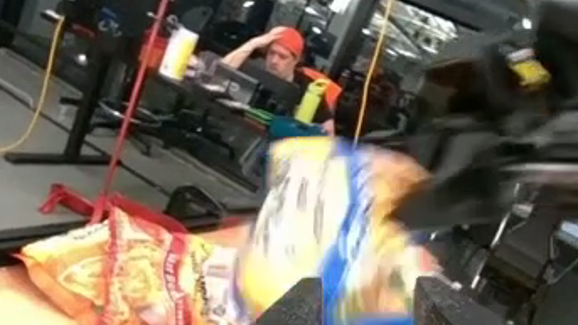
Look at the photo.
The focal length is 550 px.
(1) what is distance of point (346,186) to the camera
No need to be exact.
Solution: Around 1 ft
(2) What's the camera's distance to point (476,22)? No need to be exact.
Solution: Around 11 ft
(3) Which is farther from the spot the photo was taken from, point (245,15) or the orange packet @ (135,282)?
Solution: Point (245,15)
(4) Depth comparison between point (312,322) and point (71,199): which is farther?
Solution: Point (71,199)
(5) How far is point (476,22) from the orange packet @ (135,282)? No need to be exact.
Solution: Around 11 ft
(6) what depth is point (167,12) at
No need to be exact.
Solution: Around 8 ft
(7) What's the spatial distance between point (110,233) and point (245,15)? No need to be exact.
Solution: Around 12 ft
